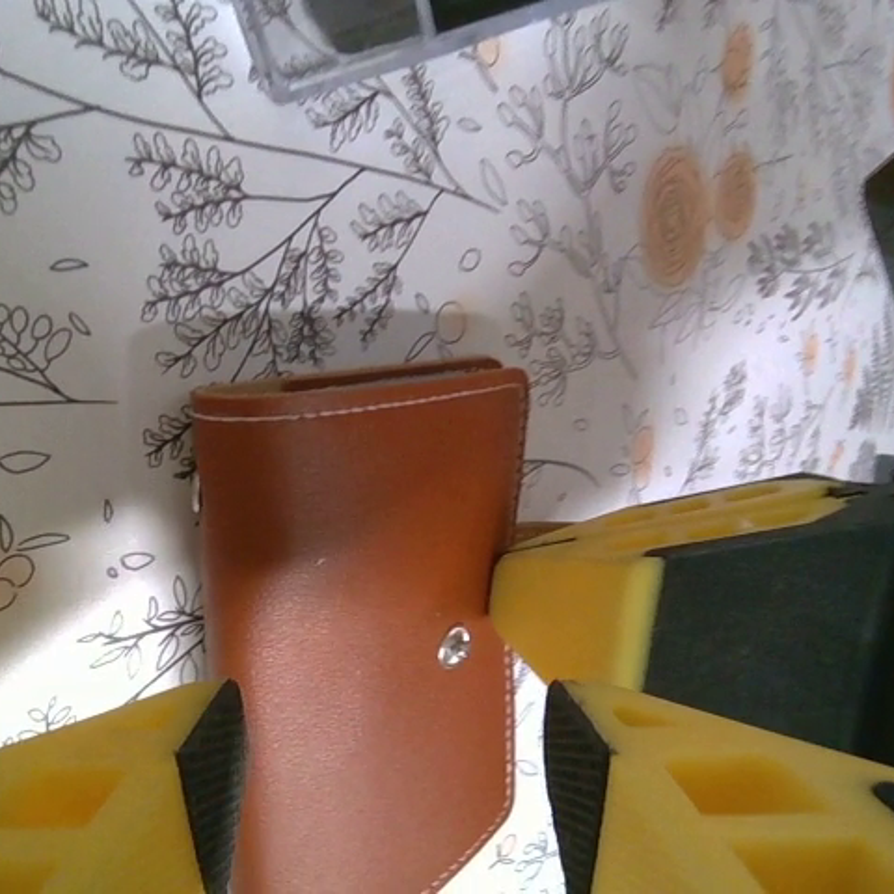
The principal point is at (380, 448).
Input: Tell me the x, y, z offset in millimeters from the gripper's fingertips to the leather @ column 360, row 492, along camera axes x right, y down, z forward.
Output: -5, -27, 24
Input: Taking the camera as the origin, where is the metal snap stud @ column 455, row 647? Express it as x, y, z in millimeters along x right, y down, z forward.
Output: 15, 39, 142
